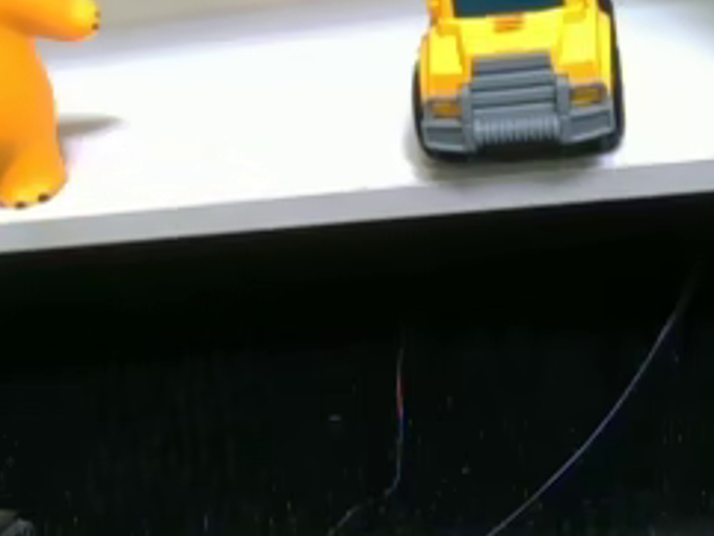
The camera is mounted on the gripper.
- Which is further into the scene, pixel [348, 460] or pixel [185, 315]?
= pixel [185, 315]
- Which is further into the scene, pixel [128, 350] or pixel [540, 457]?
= pixel [128, 350]
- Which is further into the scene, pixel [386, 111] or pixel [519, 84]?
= pixel [386, 111]
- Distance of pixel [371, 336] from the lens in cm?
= 40.0
